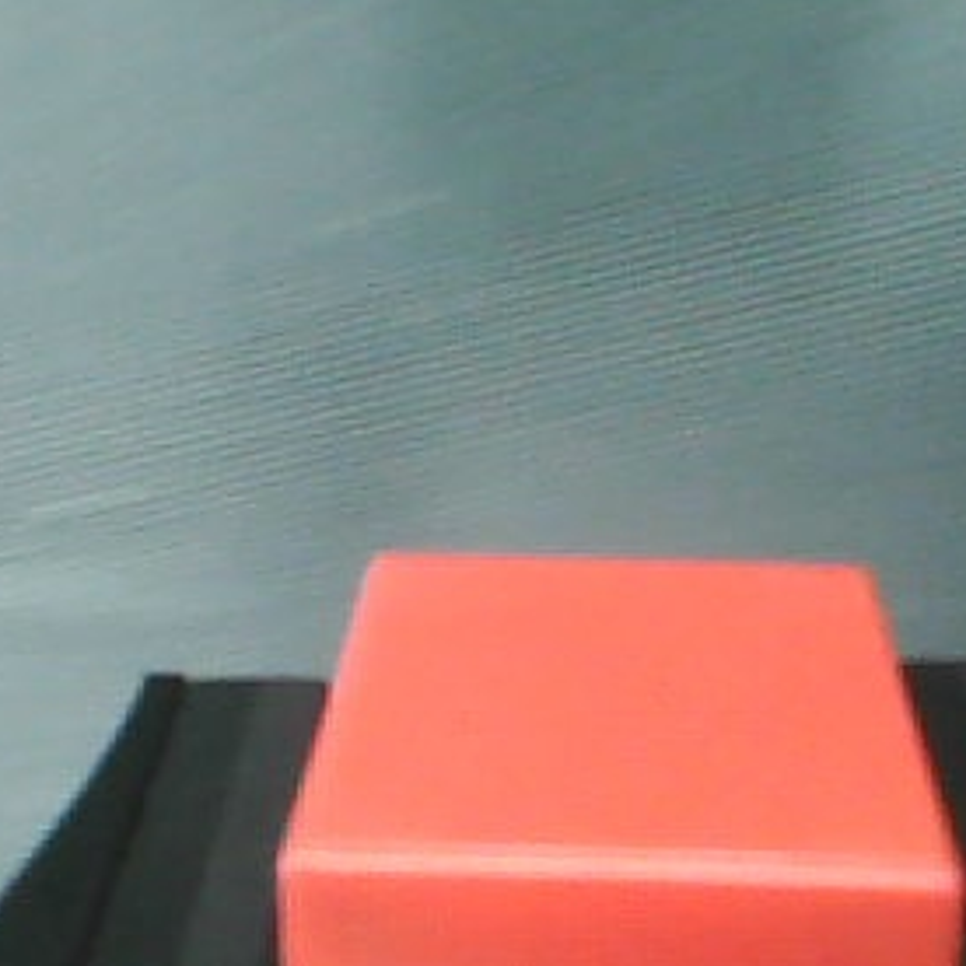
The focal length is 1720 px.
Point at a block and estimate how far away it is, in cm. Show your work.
Pixel: (628, 880)
Opposite edges: (281, 885), (964, 885)
Size in the image = 964 − 281 = 683 px
True size ≈ 3.2 cm
Distance = focal length × true size / size in the image = 1720 × 3.2 / 683 = 8.1 cm
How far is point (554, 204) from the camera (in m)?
0.195
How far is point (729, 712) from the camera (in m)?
0.093
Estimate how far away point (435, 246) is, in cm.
19.7
